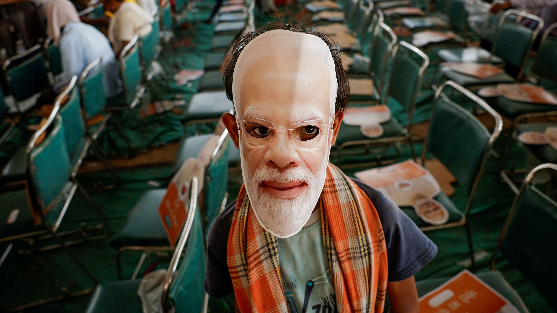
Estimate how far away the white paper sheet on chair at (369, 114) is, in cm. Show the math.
Endpoints: (342, 119), (391, 114)
True size ≈ 29.5 cm
Size in the image = sqrt((391 - 342)^2 + (119 - 114)^2) = 49 px
Focal length ≈ 350 px
Depth = focal length * true size / size in the image = 350 * 29.5 / 49 = 210.7 cm
